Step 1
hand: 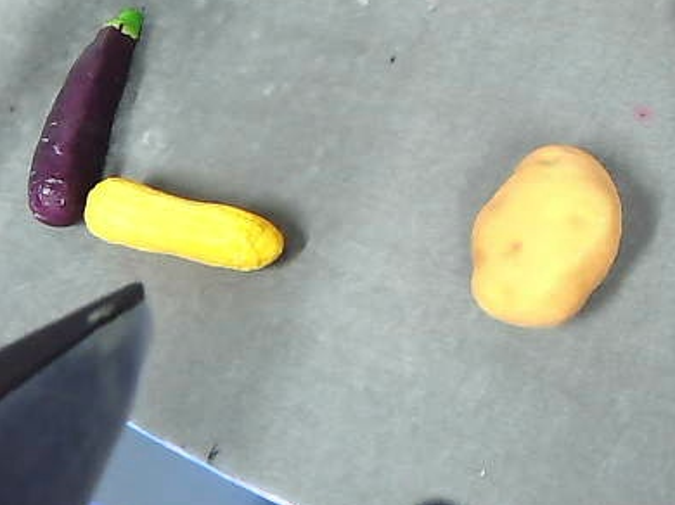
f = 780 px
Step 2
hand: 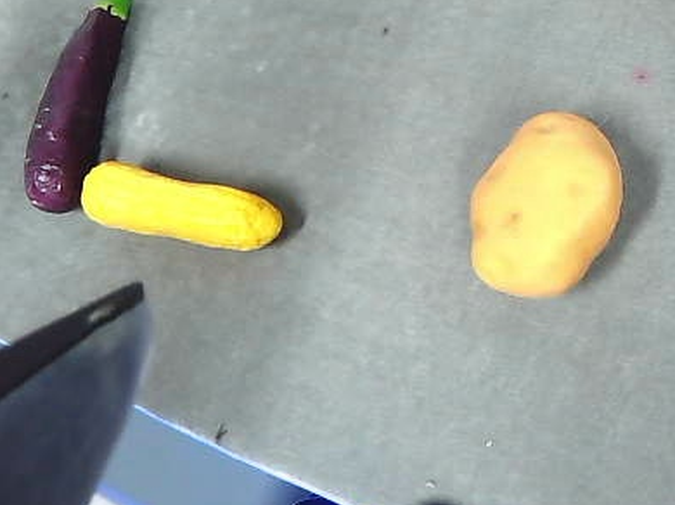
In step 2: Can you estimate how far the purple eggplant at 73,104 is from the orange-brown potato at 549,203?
33.0 cm.
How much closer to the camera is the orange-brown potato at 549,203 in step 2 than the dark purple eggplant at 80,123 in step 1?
16.5 cm.
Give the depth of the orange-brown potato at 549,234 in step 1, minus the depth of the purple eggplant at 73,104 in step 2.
-15.5 cm.
